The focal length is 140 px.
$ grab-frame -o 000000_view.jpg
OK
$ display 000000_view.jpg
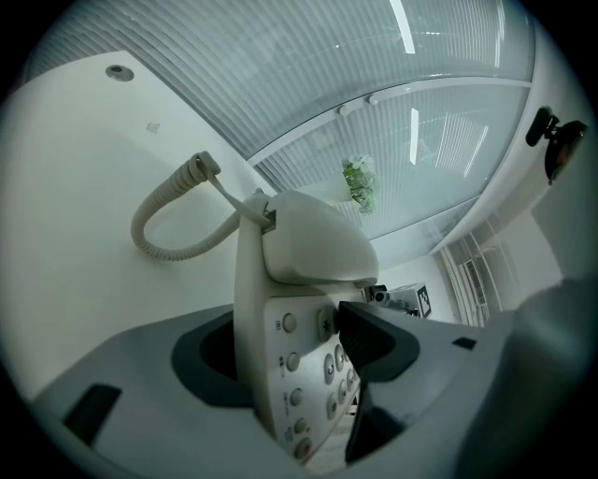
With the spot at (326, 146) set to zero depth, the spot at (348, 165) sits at -0.16 meters.
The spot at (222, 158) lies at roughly 0.29 meters from the camera.
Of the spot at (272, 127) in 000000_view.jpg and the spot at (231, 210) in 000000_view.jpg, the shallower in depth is the spot at (231, 210) in 000000_view.jpg.
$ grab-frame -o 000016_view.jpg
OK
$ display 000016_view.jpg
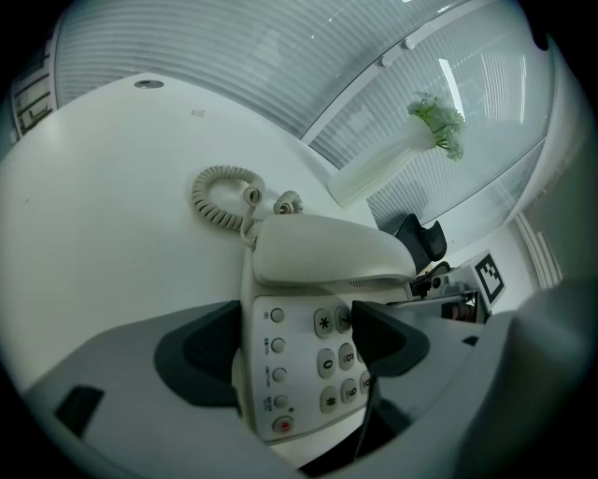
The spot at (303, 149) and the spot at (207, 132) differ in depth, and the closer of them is the spot at (207, 132).
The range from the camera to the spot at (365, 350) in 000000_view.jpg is 0.06 meters.
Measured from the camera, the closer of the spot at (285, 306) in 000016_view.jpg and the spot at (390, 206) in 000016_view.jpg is the spot at (285, 306) in 000016_view.jpg.
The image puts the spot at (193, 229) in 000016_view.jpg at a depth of 0.10 meters.
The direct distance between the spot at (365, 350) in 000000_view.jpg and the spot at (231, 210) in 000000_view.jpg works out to 0.30 meters.
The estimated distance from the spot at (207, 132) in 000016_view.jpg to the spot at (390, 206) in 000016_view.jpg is 0.85 meters.
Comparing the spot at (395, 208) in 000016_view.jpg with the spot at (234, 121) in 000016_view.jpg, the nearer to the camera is the spot at (234, 121) in 000016_view.jpg.
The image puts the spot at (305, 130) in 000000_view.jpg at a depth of 0.35 meters.
